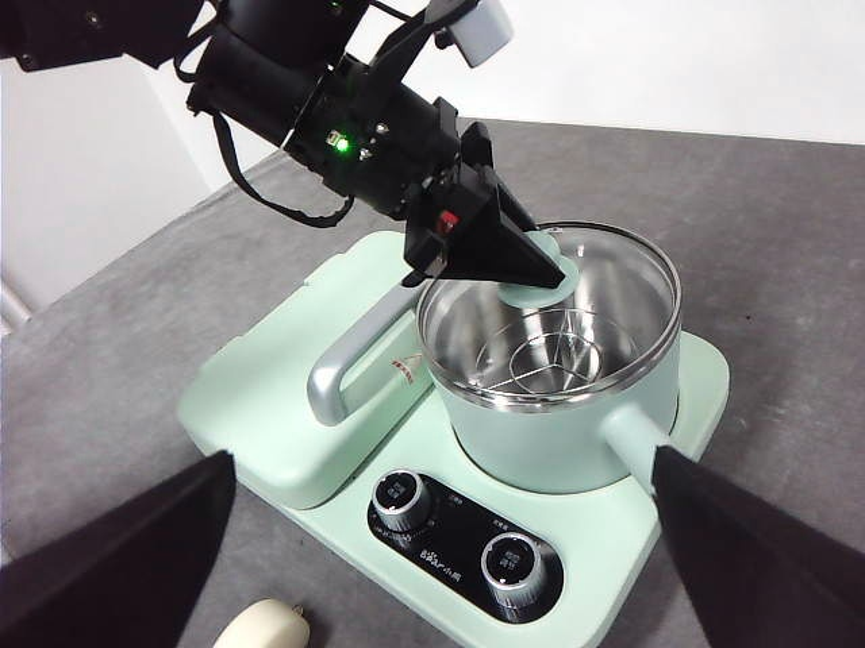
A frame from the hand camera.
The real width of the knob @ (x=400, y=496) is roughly 32 millimetres.
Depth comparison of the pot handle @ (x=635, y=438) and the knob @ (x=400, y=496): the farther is the knob.
